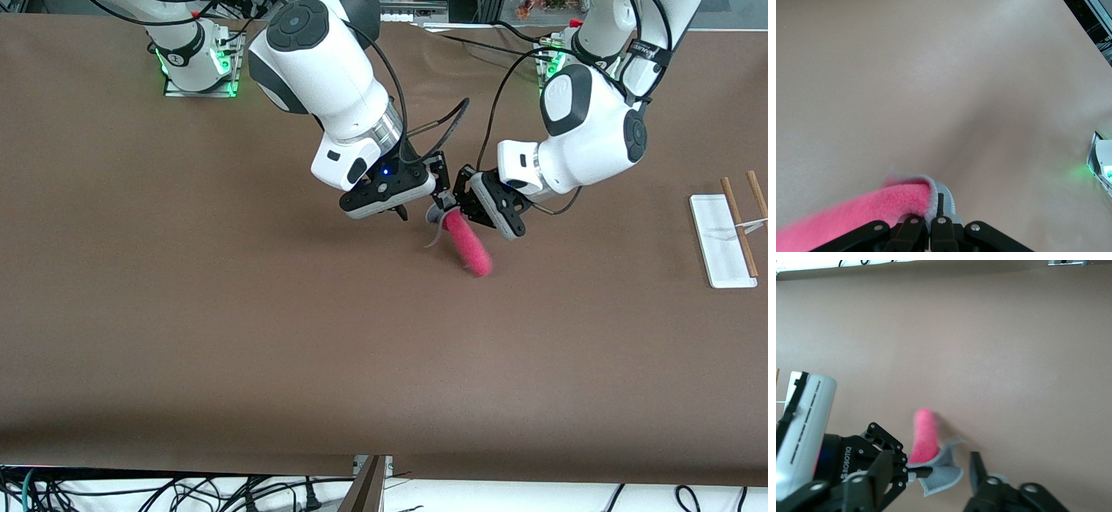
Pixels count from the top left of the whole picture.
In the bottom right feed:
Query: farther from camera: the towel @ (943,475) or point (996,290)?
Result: point (996,290)
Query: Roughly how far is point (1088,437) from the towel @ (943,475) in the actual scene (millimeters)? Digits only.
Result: 315
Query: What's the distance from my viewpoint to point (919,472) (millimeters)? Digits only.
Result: 280
